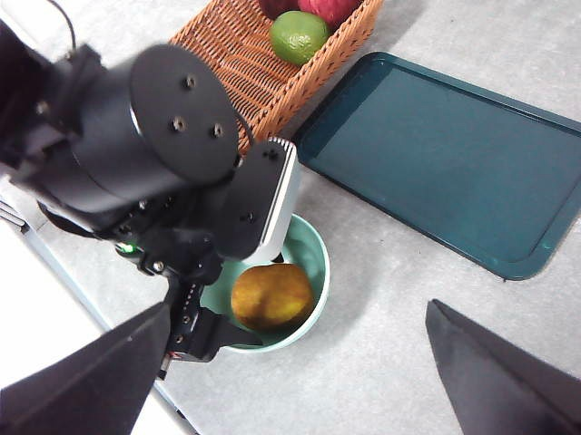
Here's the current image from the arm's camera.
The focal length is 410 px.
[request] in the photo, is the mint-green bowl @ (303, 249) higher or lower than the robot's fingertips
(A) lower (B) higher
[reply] B
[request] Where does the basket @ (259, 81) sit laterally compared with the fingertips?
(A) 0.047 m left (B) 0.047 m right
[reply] A
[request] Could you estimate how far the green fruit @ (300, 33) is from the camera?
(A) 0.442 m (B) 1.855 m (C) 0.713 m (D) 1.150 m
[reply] A
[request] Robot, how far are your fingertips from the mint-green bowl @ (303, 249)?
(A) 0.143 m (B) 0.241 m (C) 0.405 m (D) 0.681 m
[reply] B
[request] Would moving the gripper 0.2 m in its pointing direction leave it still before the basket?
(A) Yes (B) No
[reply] A
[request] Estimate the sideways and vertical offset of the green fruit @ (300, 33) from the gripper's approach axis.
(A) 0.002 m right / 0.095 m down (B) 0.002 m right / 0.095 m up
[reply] B
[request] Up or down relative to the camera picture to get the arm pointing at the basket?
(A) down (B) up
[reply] B
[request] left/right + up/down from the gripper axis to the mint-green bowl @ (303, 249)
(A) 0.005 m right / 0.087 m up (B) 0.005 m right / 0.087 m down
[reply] B
